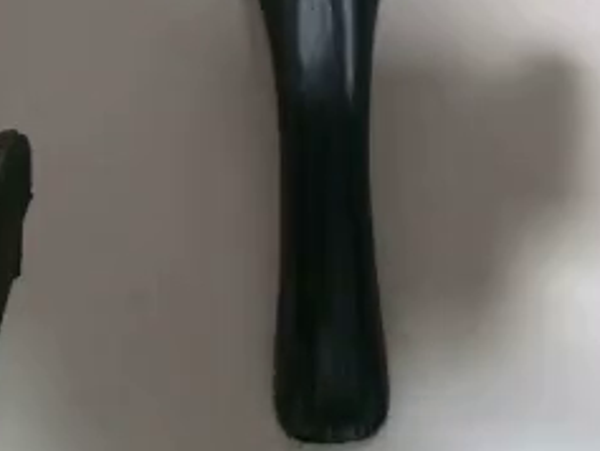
| true distance the point at (451, 244) to the point at (530, 426) | 1.8 inches |
| d(the point at (386, 295), the point at (41, 274)) | 3.0 inches |
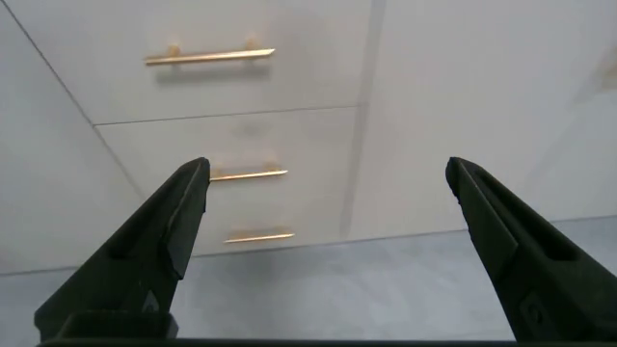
| true distance the point at (19, 313) to the point at (445, 102) | 47.1 inches |
| d(the point at (69, 243), the point at (201, 270)) | 13.1 inches |
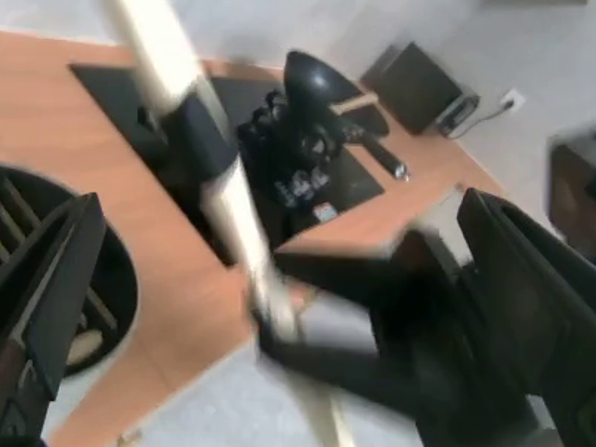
| true distance the point at (522, 148) to the point at (410, 77) | 21.6 inches |
| d(the point at (105, 422), the point at (324, 101)) | 26.4 inches |
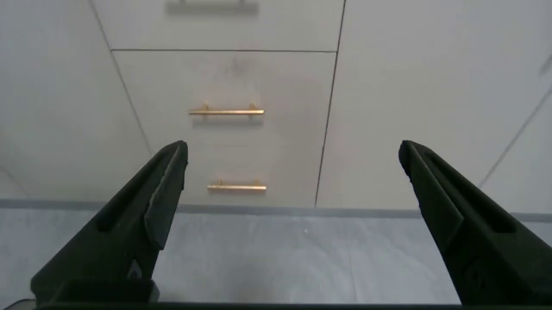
| true distance the point at (81, 35) to the point at (67, 102) | 7.0 inches |
| d(the point at (296, 42), the point at (243, 270)) | 23.8 inches |
